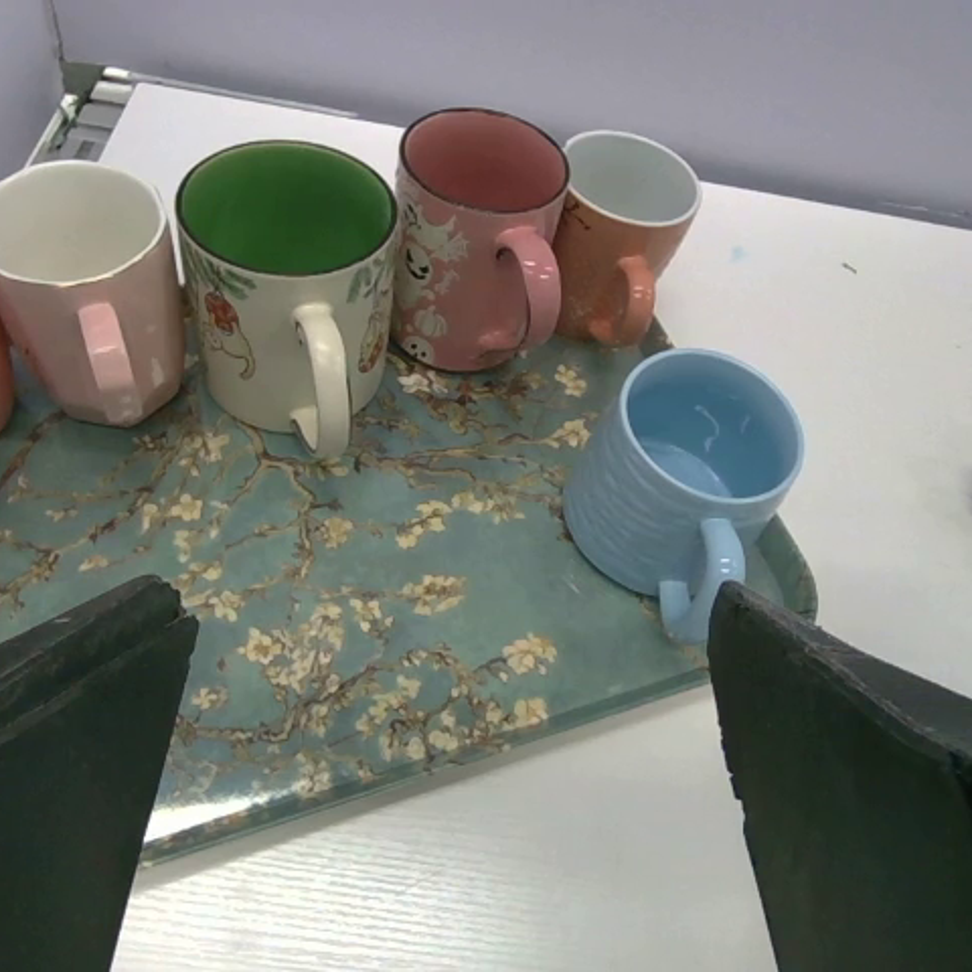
**So, the orange mug at x=634, y=193 or the blue handle at x=725, y=555, which would you say is closer to the gripper's fingertips?**
the blue handle

**To keep away from the tray at x=420, y=636, should the gripper head left or head right?**
right

**Toward the tray at x=420, y=636 in the image: is the orange mug at x=634, y=193 moved up or down?**
down

